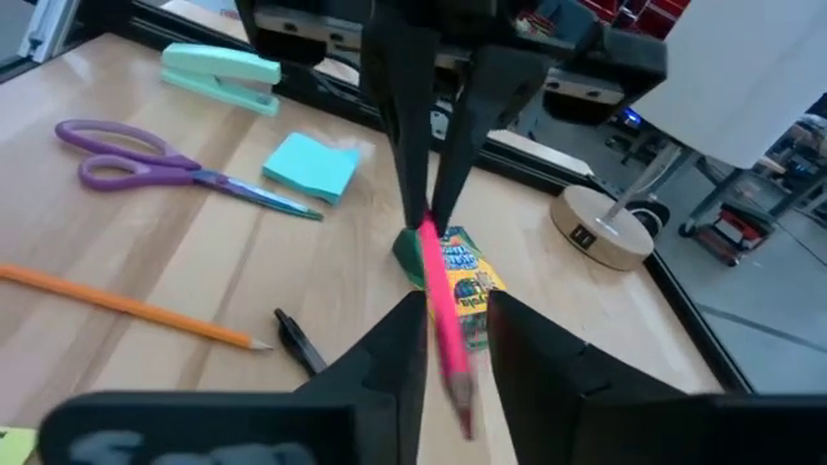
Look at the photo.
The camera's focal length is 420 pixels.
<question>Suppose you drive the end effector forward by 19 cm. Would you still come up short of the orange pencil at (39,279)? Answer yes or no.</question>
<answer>no</answer>
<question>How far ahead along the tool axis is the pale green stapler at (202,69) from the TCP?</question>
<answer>~37.1 cm</answer>
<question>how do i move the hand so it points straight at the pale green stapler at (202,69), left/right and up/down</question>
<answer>left by 23.4 cm; up by 6.5 cm</answer>
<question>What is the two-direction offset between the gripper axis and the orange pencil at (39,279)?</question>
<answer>left by 22.4 cm; down by 5.1 cm</answer>
